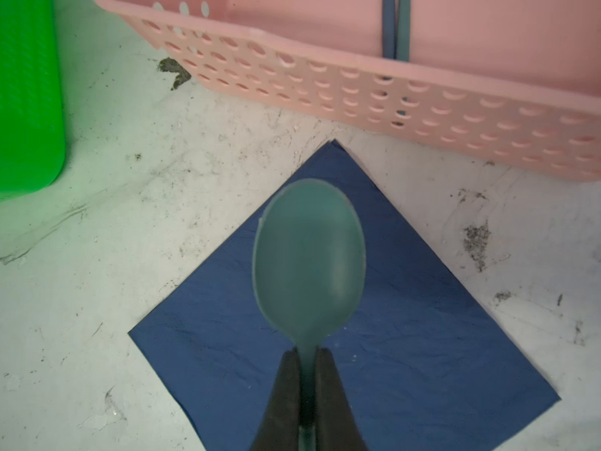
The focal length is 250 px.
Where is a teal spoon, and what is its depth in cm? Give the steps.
Position in the image: (315, 304)
Opposite edges: (257, 299), (356, 308)
Apparent size = √((356 - 257)² + (308 - 299)²) = 99 px
True size ≈ 3.4 cm
Depth = focal length × true size / apparent size = 250 × 3.4 / 99 = 8.6 cm
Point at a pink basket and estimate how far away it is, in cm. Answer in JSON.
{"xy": [560, 77], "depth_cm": 15.8}
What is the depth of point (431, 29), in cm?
17.2
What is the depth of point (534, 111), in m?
0.10
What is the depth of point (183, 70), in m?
0.20
